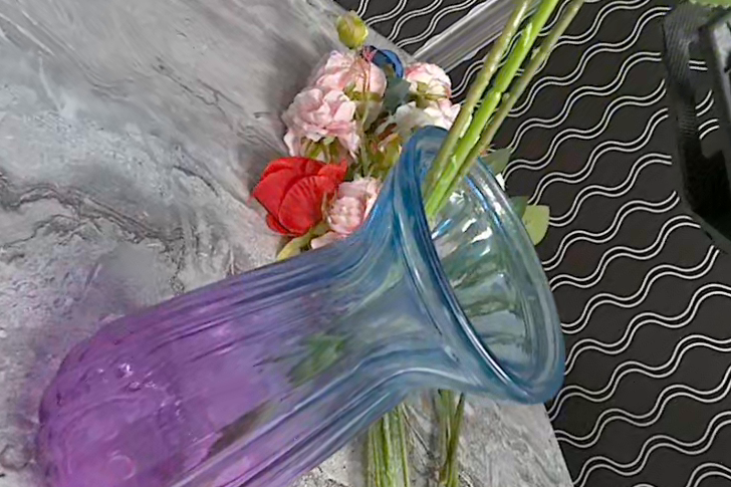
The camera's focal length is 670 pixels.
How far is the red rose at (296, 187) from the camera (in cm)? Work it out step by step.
True size ≈ 5.8 cm
Opposite edges: (273, 230), (312, 160)
Apparent size = √((312 - 273)² + (230 - 160)²) = 80 px
Distance = focal length × true size / apparent size = 670 × 5.8 / 80 = 48.6 cm
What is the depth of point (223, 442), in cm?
25.6
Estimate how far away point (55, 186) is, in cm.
36.6
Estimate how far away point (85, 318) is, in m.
0.35
